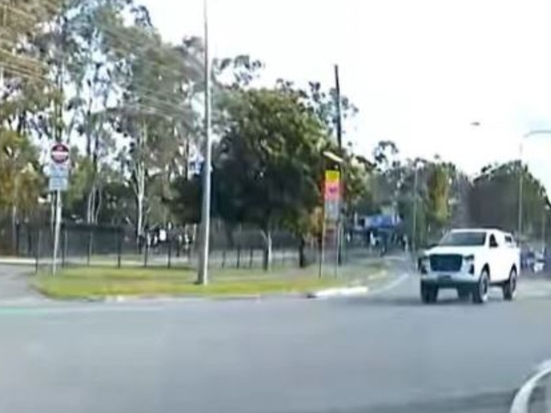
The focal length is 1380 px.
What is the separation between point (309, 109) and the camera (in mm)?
64921

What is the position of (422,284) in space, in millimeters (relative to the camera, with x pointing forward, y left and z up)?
(37369, -3971, -2110)

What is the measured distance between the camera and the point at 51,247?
200 ft

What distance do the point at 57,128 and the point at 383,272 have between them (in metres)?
21.7

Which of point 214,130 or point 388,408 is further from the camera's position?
point 214,130

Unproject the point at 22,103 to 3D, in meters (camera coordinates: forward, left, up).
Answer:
(70.19, 12.90, 5.25)

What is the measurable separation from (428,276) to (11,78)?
37.4 m

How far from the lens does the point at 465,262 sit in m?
37.0

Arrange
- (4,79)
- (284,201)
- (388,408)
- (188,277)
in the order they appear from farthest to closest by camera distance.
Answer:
(4,79) → (284,201) → (188,277) → (388,408)

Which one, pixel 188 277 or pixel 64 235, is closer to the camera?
pixel 188 277

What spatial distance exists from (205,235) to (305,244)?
28500mm

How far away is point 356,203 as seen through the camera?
74.7m

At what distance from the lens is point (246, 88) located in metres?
72.1

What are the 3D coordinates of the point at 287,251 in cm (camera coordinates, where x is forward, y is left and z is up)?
(7740, -68, -251)

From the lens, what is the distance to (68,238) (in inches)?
2611

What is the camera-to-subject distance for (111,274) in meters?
45.5

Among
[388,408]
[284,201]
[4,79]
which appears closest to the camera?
[388,408]

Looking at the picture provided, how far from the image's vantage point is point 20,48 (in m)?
69.5

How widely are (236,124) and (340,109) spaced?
15.1 meters

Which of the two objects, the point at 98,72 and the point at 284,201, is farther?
the point at 98,72

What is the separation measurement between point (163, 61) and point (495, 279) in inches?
1649

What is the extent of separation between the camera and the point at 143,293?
34191 millimetres

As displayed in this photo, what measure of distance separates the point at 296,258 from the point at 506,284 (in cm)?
3259
